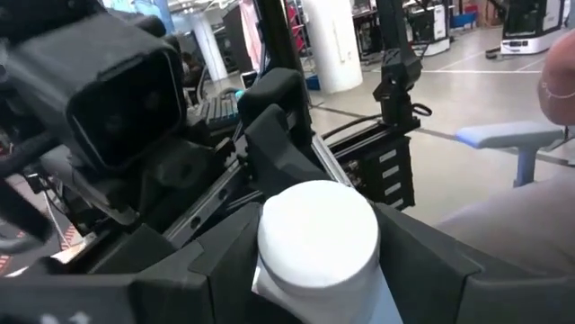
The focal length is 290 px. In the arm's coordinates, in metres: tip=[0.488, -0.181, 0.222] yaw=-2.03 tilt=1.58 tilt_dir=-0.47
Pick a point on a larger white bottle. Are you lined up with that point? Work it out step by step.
Larger white bottle: pixel (320, 278)
Going straight down, the gripper lands at: (317, 215)
Error right in the picture ~ -0.003 m
Error up in the picture ~ -0.028 m
Picture right, in the arm's axes = (cos(yaw), sin(yaw)) = (cos(-2.03), sin(-2.03)) = (-0.443, -0.896)
Picture up, in the arm's axes = (-sin(yaw), cos(yaw)) = (0.896, -0.443)
Move = error right * picture right + error up * picture up = -0.003 * (-0.443, -0.896) + (-0.028) * (0.896, -0.443) = (-0.024, 0.015) m
New position = tip + move = (0.488, -0.181) + (-0.024, 0.015) = (0.464, -0.166) m
Length of the move = sqrt((-0.024)**2 + 0.015**2) = 0.028 m
Lined up (within 0.02 m)? 0.028 >= 0.02, so no
